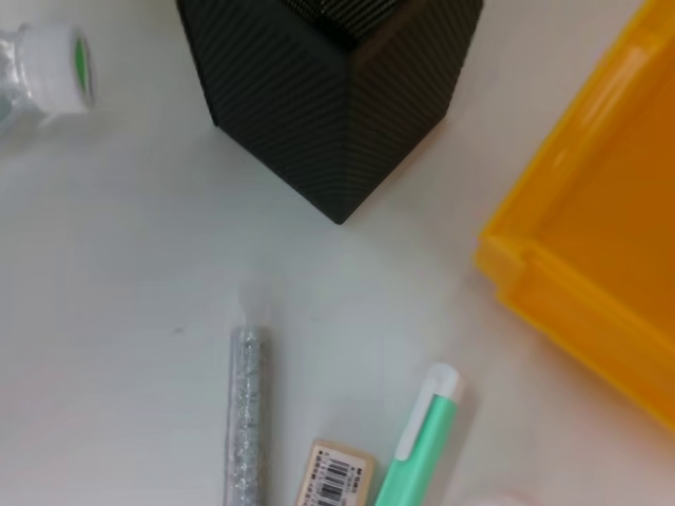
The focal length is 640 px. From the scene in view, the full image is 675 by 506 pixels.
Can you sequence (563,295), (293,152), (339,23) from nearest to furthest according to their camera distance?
(563,295)
(293,152)
(339,23)

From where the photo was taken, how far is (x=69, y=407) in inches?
8.83

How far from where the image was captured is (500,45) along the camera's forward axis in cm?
28.8

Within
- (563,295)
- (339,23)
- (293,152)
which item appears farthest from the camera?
(339,23)

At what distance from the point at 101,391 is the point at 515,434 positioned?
0.147 meters

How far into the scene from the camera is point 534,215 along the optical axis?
7.14 inches

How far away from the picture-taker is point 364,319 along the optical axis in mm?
240

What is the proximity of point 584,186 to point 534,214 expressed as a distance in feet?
0.302

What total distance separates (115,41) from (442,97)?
0.146 m

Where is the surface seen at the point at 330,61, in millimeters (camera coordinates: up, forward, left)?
(48, 160, 3)

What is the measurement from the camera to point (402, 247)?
0.251 m

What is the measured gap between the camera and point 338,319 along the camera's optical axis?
0.786ft

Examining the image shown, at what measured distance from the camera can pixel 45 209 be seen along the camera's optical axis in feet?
0.824

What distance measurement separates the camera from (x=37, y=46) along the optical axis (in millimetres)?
229

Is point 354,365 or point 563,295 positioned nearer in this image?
point 563,295

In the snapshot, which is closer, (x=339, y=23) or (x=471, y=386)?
(x=471, y=386)

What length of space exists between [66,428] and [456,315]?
144 mm

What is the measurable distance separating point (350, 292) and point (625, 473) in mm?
115

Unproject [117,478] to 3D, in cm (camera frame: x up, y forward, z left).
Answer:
(-7.5, 21.7, 7.6)

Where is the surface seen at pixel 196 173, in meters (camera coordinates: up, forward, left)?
(0.033, 0.260, 0.060)

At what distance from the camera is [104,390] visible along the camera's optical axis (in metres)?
0.227

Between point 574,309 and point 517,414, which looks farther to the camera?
point 517,414

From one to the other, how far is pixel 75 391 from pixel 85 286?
39mm
